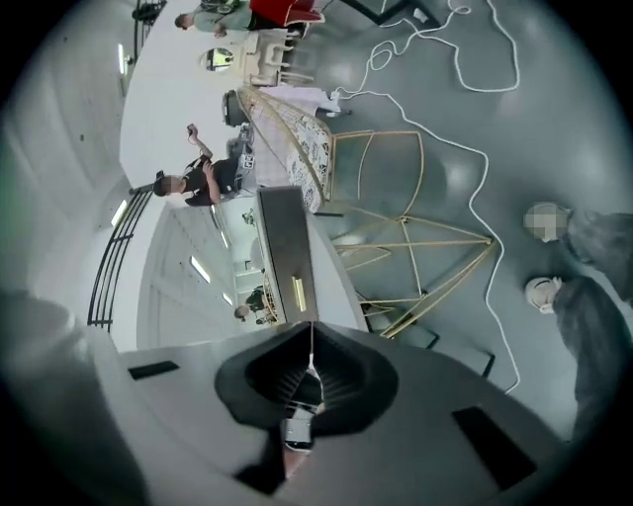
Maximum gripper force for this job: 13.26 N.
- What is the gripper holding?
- It's hard to tell whether the gripper is holding anything, though a small pale and dark item is visible at the bottom centre.
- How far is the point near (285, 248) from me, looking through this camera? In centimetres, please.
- 16.4 centimetres
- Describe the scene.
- A fisheye view, turned on its side, shows an indoor room with a smooth grey floor and pale walls. Thin gold-coloured frames stand near the middle, with a long white cable trailing across the floor. People are visible in the background, and part of someone in dark trousers and light shoes shows at the right.
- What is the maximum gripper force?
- The maximum gripper force is 13.26 N.
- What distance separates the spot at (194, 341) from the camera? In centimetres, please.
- 241.8 centimetres
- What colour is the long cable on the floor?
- White, one colour.
